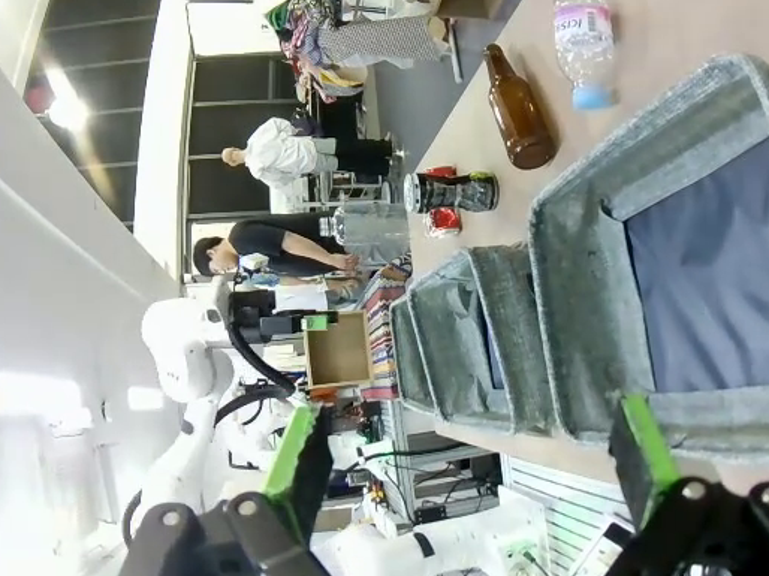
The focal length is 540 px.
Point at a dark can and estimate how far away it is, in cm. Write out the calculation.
Position in the image: (457, 192)
Opposite edges: (404, 193), (498, 193)
Span in the image = 498 − 404 = 94 px
Actual span ≈ 13.5 cm
Depth = focal length × actual span ÷ span in the image = 540 × 13.5 ÷ 94 = 77.6 cm
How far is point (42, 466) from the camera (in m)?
1.968
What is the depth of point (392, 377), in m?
2.335
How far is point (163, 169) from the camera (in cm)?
482.9
